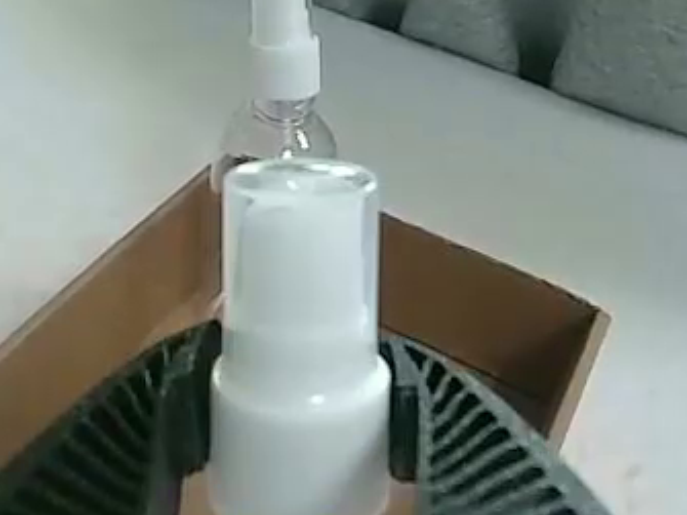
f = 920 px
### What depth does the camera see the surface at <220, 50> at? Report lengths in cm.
It's about 49.9 centimeters away.

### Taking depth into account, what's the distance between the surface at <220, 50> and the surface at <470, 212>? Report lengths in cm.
I get 17.2 centimeters.

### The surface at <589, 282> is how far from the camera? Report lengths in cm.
Looks like 40.3 centimeters.

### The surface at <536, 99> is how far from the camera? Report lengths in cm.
Looks like 50.5 centimeters.

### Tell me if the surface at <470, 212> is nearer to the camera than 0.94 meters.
Yes

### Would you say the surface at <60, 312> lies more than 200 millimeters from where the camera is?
Yes

